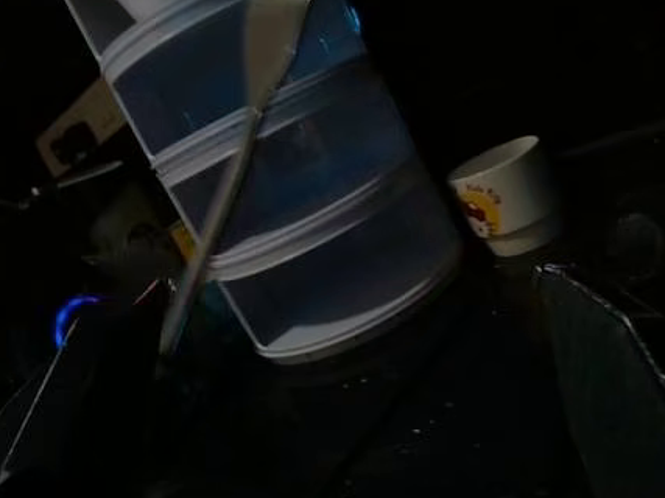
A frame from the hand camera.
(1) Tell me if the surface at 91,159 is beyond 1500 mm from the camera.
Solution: no
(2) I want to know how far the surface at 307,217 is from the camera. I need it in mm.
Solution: 525 mm
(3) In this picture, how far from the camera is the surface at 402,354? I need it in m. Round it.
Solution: 0.48 m
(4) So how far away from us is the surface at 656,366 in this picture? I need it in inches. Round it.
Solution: 3 in
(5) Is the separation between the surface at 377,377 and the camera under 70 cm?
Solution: yes
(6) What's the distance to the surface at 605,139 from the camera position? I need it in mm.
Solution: 539 mm
